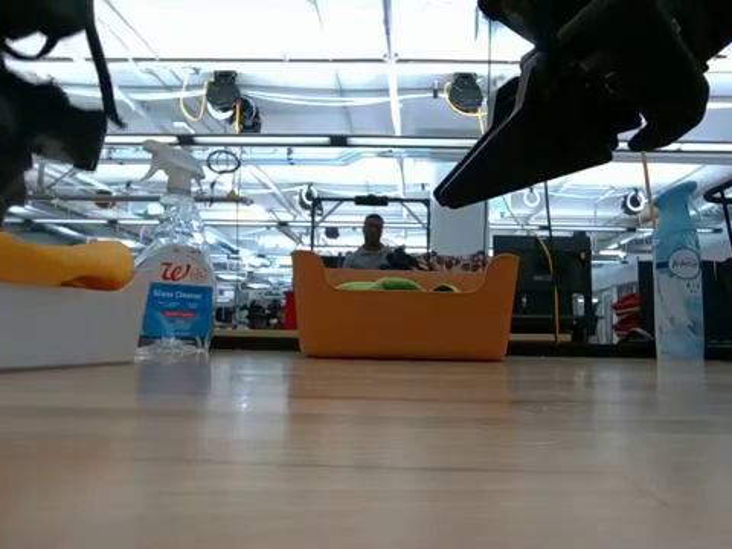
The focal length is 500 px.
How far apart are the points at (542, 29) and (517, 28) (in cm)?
2.0
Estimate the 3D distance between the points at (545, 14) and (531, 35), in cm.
3.1
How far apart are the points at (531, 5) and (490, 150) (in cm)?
8.0
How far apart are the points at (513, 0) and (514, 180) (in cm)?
9.8
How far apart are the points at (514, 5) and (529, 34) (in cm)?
2.5
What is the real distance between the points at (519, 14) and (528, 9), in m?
0.011
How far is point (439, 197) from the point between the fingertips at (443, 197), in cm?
2.1
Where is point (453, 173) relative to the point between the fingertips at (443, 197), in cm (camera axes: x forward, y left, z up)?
1.9, -0.8, 1.8
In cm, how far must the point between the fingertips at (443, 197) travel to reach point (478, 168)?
3.7
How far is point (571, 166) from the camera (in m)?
0.238
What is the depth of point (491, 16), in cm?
28.6
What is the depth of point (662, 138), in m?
0.189
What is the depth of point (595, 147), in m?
0.224
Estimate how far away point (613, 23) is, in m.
0.181
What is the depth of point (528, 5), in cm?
25.6
